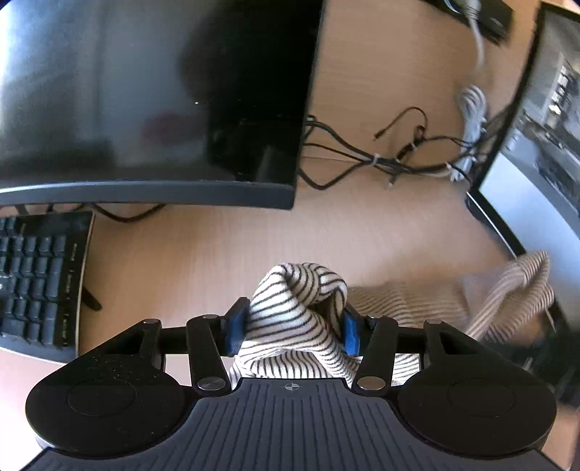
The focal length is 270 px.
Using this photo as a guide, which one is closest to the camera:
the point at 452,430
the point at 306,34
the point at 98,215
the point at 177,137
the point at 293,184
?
the point at 452,430

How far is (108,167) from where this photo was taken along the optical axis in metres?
0.147

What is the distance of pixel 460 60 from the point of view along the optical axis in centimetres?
28.4

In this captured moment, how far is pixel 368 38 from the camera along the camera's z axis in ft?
0.886

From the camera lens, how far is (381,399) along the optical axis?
0.177 ft

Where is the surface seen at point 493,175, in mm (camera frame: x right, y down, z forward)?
(334, -107, 343)

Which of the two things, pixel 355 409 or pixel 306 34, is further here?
pixel 306 34

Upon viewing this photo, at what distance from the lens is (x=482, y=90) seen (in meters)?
0.318

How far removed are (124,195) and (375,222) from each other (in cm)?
27.4

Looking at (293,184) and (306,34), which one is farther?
(293,184)

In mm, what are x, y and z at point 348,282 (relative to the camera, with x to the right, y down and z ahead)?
(57, 40, 254)

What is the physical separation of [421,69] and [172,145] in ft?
1.168

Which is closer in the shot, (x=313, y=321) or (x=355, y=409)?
(x=355, y=409)

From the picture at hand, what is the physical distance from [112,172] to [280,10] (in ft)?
0.471

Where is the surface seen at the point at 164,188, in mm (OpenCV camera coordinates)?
(-81, -33, 160)

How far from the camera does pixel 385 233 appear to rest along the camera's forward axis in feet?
1.028

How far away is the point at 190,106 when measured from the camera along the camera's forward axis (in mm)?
134

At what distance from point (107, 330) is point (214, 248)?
0.129m

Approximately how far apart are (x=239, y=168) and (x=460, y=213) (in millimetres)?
385

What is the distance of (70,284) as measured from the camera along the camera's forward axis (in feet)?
0.538

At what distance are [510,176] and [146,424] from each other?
1.573 ft

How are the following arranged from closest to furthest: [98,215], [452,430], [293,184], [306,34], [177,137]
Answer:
[452,430], [306,34], [177,137], [293,184], [98,215]

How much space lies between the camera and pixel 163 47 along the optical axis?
0.111m
